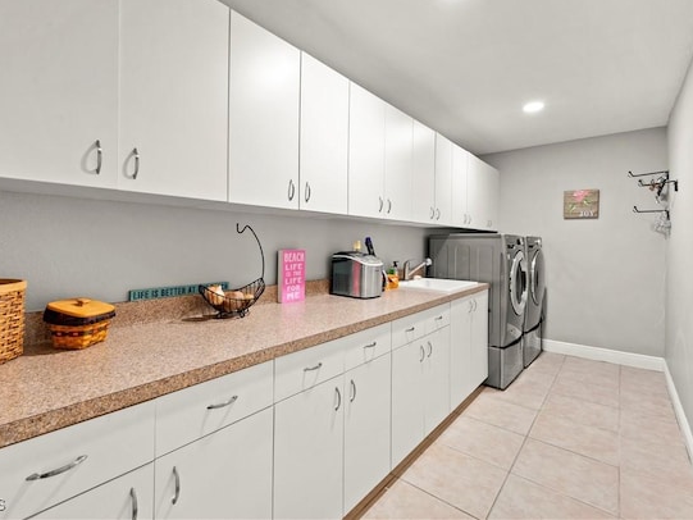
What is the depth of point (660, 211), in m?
3.303
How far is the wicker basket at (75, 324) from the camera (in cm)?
108.7
